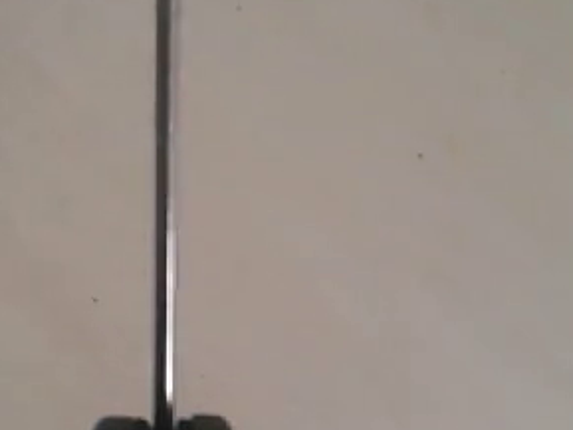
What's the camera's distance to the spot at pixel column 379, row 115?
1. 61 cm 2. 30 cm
2

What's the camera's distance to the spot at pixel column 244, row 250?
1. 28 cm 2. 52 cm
1

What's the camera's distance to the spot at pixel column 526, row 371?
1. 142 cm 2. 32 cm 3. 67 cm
2

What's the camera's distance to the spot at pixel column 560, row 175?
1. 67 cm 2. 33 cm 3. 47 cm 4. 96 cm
2

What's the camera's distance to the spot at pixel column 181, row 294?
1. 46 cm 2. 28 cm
2

